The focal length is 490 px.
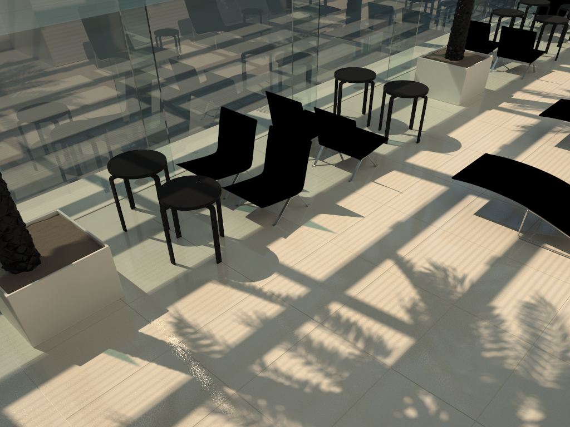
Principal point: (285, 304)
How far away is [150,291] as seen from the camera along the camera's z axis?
5.15m

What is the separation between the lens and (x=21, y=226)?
13.9 feet

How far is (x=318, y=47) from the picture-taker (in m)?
7.24

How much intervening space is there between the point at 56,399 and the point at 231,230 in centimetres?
283

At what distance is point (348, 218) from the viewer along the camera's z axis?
20.2 ft

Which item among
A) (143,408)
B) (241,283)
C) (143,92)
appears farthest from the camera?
(143,92)

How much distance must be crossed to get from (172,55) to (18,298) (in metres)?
3.73

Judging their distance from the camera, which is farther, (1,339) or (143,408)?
(1,339)

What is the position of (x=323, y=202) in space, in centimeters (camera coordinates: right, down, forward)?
(51, -134, 644)

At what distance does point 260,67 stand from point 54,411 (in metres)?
5.69

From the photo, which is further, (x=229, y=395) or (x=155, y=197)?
(x=155, y=197)

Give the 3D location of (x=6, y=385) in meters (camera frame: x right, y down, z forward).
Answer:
(-2.43, 0.72, 4.24)

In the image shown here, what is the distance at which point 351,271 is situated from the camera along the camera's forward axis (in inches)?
212

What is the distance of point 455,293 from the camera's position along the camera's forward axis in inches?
200

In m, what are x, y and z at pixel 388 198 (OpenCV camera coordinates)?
(1.39, -1.42, 6.51)

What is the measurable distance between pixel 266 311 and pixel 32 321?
217cm

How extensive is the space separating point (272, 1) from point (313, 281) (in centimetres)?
436

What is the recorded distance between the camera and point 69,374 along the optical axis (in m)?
4.33

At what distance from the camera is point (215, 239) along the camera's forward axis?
5264 mm

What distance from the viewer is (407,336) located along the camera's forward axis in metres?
4.64

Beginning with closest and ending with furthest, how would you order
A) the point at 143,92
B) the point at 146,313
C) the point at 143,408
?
the point at 143,408 < the point at 146,313 < the point at 143,92

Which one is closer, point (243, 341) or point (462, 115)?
point (243, 341)

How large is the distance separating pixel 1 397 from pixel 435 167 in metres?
6.19
